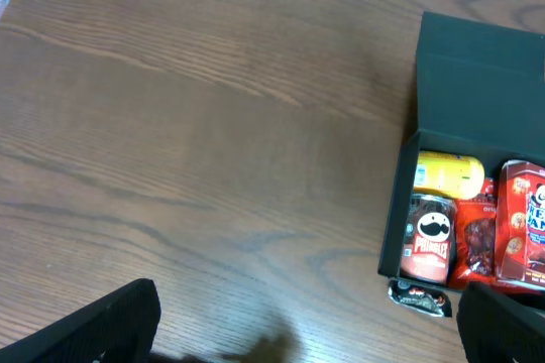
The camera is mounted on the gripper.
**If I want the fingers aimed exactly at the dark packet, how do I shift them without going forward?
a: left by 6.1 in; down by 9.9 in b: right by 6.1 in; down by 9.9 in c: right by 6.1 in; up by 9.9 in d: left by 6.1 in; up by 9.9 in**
b: right by 6.1 in; down by 9.9 in

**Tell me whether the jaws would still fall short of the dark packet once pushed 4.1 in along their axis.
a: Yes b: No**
a: Yes

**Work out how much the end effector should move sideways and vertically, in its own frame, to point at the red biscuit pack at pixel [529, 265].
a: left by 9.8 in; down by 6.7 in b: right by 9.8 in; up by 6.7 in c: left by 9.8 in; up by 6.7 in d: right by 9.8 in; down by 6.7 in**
d: right by 9.8 in; down by 6.7 in

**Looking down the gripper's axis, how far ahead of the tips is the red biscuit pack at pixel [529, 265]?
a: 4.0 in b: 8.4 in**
b: 8.4 in

